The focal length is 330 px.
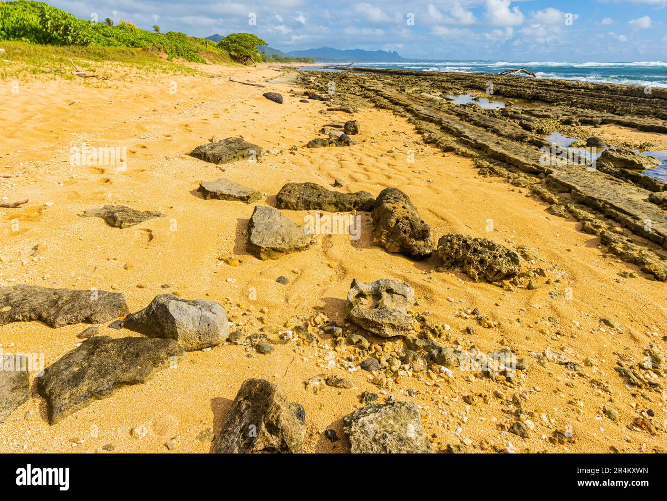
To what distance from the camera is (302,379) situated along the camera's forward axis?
287cm

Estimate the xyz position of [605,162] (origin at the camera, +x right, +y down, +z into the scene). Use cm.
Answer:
(746, -240, 923)

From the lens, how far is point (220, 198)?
590 centimetres

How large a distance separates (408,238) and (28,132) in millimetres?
8826

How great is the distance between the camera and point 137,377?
8.43 feet

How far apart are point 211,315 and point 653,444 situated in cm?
368

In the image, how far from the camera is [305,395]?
2.72 metres

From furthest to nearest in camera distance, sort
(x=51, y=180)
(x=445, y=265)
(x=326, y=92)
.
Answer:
(x=326, y=92), (x=51, y=180), (x=445, y=265)

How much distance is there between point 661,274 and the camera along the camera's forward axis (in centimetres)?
468

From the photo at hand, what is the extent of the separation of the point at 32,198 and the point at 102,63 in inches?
673

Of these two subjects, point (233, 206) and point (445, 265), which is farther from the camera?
point (233, 206)

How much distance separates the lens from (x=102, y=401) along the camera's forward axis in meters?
2.43

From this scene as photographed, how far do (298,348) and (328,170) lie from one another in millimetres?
5750

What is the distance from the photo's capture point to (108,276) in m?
3.77

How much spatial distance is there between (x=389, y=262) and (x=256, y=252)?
6.11 feet

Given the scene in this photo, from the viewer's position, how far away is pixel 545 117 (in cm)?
1749

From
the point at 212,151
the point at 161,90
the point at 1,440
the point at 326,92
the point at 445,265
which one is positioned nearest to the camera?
the point at 1,440

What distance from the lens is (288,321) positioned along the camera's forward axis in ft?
11.5

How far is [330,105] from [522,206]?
43.7 ft

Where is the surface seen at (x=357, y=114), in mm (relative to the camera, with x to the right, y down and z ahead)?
(1152, -6655, 16380)

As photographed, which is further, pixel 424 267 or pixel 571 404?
pixel 424 267

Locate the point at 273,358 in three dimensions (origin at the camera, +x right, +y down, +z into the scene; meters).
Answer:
(-0.55, 0.98, 3.03)
